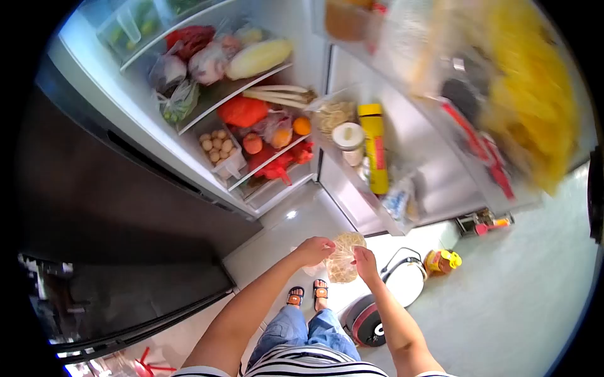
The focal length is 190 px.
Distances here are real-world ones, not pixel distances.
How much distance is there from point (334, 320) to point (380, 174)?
633 mm

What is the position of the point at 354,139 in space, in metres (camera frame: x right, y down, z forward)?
(0.117, -0.143, 0.472)

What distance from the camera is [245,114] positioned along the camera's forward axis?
0.676 m

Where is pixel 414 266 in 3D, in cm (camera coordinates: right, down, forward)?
(74.4, 50.5, 115.7)

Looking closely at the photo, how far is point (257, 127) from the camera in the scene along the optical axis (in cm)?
76.5

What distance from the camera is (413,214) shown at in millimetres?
452

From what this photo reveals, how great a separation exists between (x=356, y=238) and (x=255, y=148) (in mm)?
524

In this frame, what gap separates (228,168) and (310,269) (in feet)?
1.580

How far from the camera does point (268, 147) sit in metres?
0.884

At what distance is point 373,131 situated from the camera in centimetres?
42.4

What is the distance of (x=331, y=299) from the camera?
2.095 meters

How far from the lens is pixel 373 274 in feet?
1.488

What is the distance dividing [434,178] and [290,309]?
77.2cm

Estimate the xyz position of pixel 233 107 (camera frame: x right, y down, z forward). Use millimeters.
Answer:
(-287, -333, 643)

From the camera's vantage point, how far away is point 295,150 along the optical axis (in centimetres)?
92.2

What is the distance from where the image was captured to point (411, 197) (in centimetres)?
43.6
